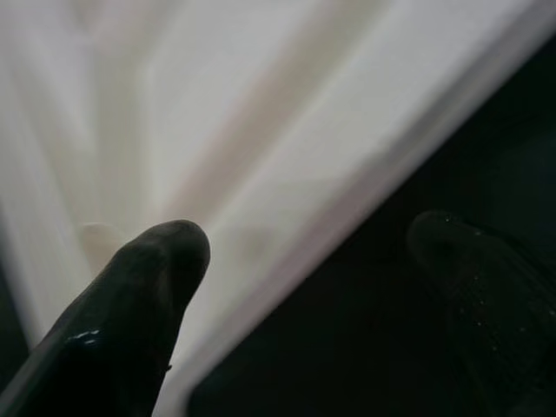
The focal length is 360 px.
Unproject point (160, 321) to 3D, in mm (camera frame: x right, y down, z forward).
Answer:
(-23, 22, 68)

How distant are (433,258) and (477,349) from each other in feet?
0.079

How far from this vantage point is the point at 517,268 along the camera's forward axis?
0.065 m

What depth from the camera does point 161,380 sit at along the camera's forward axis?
74 mm

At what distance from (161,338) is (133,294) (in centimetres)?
1.4

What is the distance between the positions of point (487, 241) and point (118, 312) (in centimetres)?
7.2

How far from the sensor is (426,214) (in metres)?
0.098

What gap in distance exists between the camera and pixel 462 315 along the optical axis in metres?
0.079

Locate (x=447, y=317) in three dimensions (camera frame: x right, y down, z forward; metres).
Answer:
(0.040, 0.026, 0.085)

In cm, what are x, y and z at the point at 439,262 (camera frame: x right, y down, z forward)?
(3.9, 1.3, 8.8)

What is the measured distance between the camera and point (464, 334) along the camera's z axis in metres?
0.077

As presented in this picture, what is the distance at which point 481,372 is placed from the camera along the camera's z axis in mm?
71

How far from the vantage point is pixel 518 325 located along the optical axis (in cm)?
6.3

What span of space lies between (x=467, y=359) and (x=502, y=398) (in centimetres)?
1.1

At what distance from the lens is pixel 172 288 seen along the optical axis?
2.94 inches

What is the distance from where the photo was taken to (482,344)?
0.234ft
